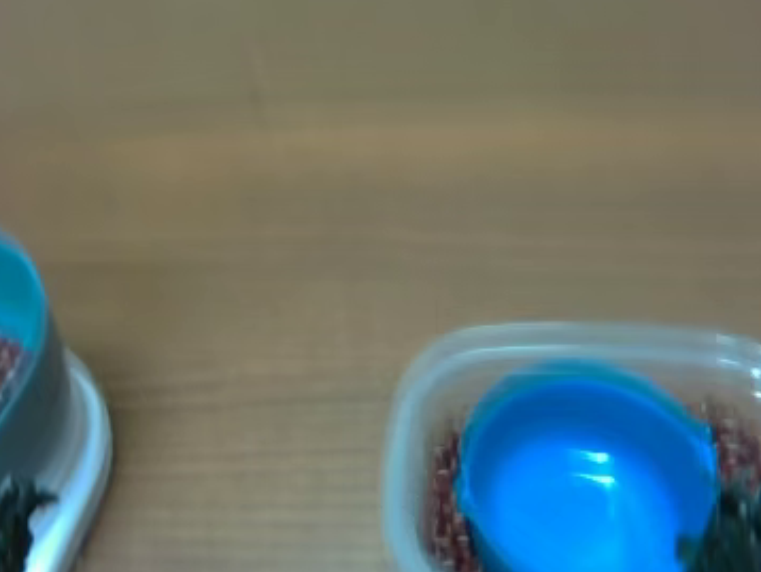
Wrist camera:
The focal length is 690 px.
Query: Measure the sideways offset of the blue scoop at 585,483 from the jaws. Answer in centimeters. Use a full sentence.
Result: The left/right displacement of the blue scoop at 585,483 relative to the tool tip is 8.8cm right.
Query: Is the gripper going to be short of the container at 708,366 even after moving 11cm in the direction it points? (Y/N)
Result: Y.
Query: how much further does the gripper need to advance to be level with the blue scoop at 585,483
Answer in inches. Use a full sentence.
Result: The approach-axis offset between the TCP and the blue scoop at 585,483 is 6.0in.
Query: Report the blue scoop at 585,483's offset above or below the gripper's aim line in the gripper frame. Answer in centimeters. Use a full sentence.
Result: For the arm to point straight at the blue scoop at 585,483, its up/down shift in the gripper frame is 12.8cm down.
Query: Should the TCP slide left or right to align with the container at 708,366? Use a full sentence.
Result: From the hand's current position, the container at 708,366 is to the right.
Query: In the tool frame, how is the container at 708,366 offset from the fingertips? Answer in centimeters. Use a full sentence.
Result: The hand-frame displacement from the fingertips to the container at 708,366 is 13.5cm right, 7.8cm down and 16.3cm forward.
